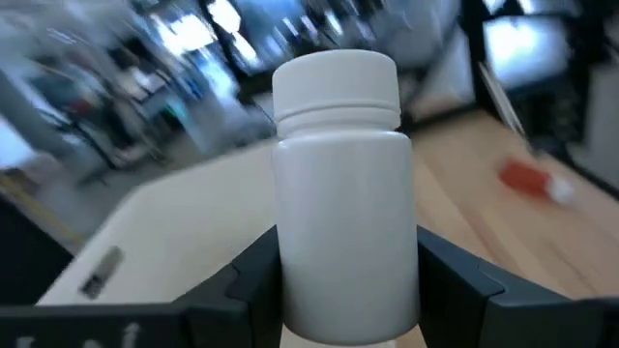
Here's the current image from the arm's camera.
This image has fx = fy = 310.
Along the camera's viewing axis, the white capped bottle near (340,188) is 0.075 meters out.
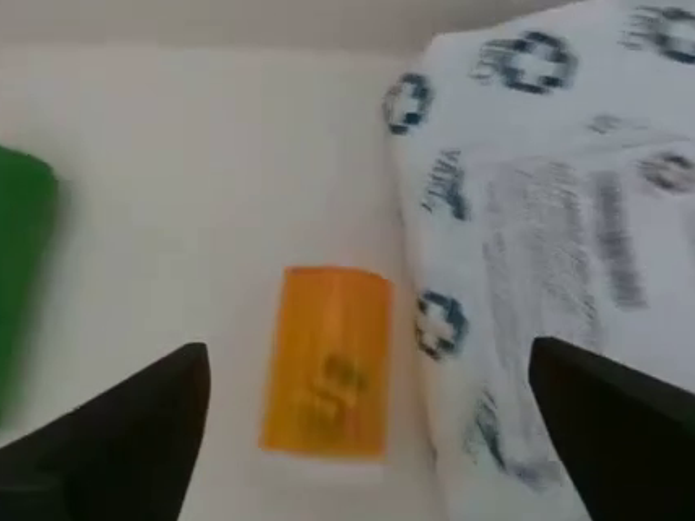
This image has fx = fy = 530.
Along the camera's viewing axis, the white printed packet near (591,245) is 0.165 meters out.
